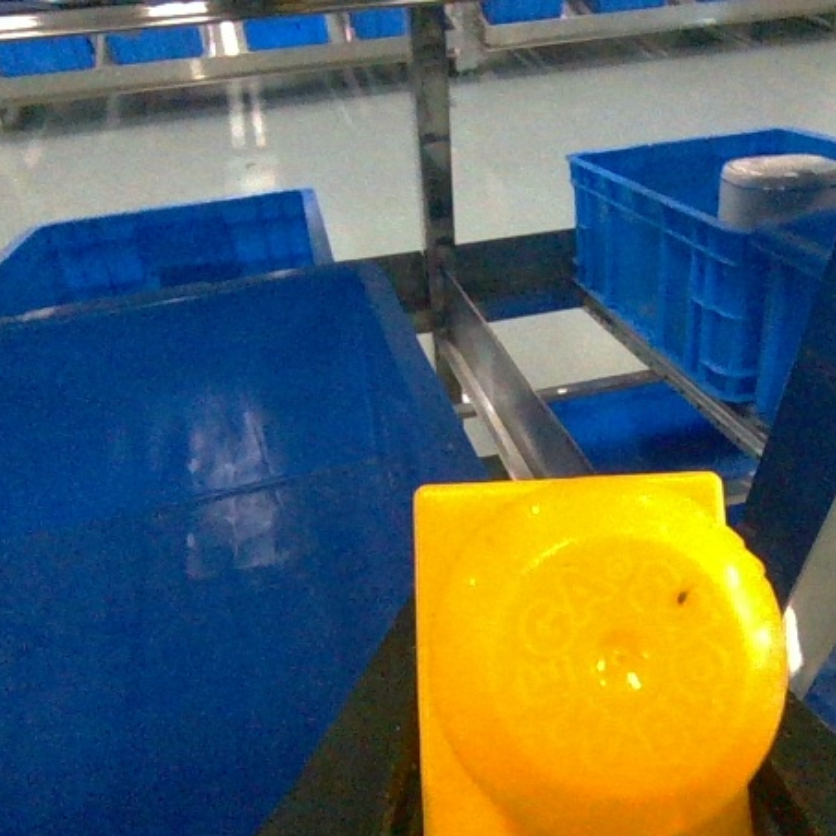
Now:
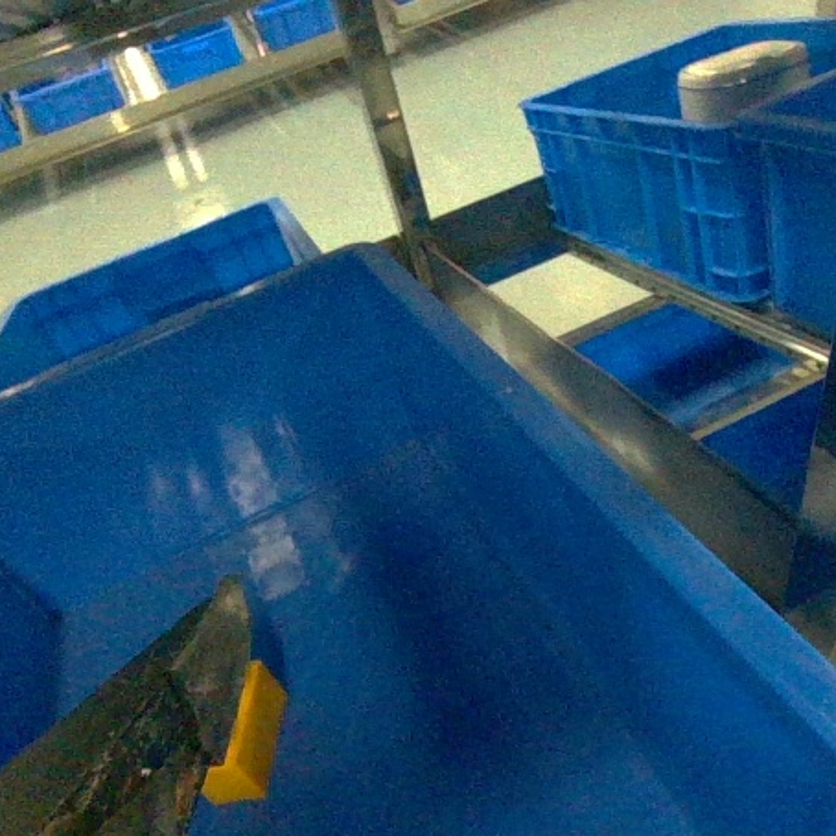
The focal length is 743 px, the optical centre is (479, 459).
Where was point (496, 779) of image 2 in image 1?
hidden
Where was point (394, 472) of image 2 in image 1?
[349, 484]
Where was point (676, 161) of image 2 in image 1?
[694, 251]
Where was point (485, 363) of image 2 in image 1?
[439, 412]
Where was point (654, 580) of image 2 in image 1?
hidden
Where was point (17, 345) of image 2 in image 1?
[25, 270]
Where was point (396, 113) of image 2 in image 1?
[445, 133]
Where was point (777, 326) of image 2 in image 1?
[754, 432]
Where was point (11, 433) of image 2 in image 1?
out of view
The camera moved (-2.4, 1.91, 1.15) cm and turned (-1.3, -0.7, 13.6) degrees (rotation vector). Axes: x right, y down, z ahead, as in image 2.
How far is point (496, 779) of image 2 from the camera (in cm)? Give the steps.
Match in image 1: hidden, so can't triangulate
Depth by eye ≈ 37.5 cm
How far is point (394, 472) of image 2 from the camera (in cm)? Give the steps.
Match in image 1: (349, 484)
Lens distortion: small
With the camera's turn undone = (349, 484) rotated by (1.3, 0.7, -13.6) degrees = (366, 496)
Parallax in x = 366 − 394 = -28 px
Pixels from centre = 366 − 479 = -113 px
Depth = (focal length × move right − pixels from centre × move ahead) / parallax = (743 × (-2.4) − (-113) × 1.15) / (-28) = (-1783.2 − (-129.95)) / (-28) = -1653.25 / (-28) = 59.0 cm
